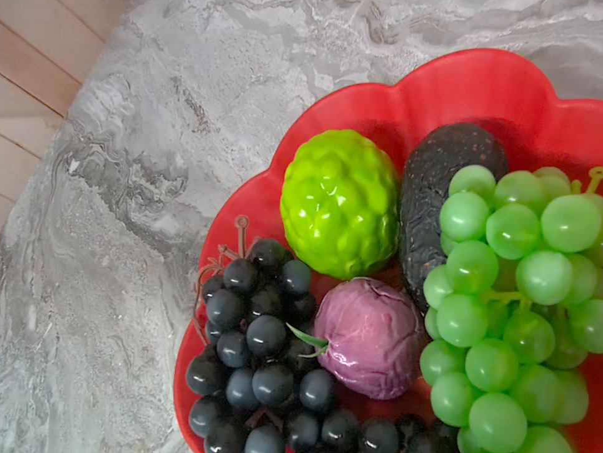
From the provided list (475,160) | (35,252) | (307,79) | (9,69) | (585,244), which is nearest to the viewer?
(585,244)

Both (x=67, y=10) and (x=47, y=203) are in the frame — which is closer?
(x=47, y=203)

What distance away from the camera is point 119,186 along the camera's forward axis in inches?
18.42

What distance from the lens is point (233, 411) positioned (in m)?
0.194

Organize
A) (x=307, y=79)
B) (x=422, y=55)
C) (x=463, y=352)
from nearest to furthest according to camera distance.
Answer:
1. (x=463, y=352)
2. (x=422, y=55)
3. (x=307, y=79)

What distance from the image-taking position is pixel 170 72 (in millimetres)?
508

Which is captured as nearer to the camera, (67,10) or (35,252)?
(35,252)

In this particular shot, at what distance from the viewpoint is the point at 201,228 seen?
0.365 meters

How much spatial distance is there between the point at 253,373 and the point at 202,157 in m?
0.253

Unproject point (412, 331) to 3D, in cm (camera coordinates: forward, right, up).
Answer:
(18.2, 5.1, -4.5)

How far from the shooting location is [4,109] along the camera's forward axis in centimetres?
64.5

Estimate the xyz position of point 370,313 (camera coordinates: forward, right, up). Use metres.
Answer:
(0.183, 0.032, -0.037)

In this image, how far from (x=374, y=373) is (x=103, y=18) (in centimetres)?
71.4

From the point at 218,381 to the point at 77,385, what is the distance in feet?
0.787

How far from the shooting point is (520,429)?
12.3 cm

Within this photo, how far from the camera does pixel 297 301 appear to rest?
22.5cm

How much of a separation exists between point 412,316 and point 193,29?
0.447 meters

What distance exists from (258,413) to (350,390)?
4.8cm

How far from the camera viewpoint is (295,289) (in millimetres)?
222

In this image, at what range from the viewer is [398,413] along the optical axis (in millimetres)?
194

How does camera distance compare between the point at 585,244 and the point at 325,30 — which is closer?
the point at 585,244

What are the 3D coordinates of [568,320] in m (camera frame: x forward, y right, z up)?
(0.150, 0.104, -0.034)
